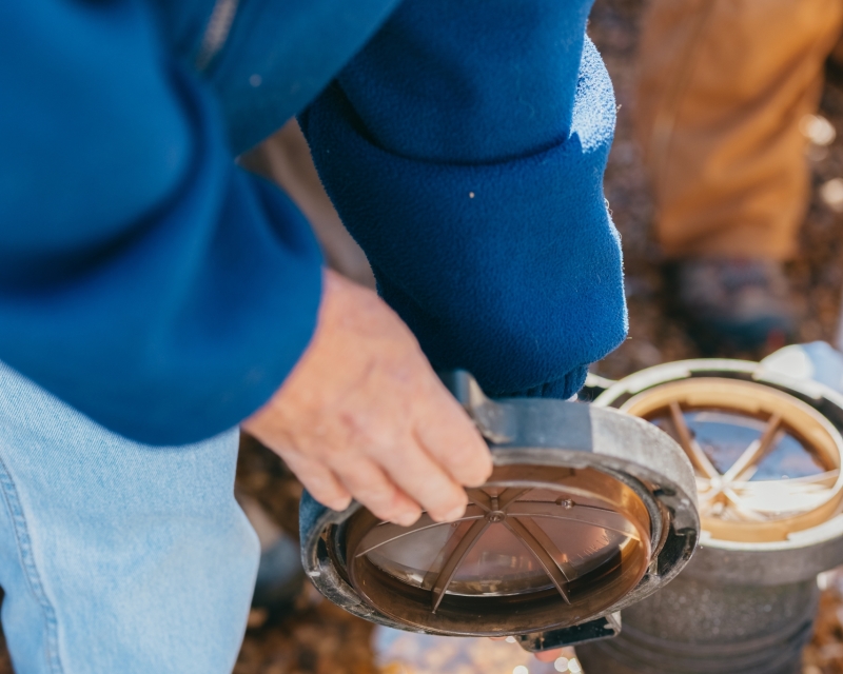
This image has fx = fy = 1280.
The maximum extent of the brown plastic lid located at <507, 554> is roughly 14 cm.
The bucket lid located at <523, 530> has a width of 18 cm.
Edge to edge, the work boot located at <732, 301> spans 9 cm.
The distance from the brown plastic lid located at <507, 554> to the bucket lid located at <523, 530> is 3 cm.
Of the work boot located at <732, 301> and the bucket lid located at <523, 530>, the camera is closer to the bucket lid.
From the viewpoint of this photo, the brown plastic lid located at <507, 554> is 61 cm away.
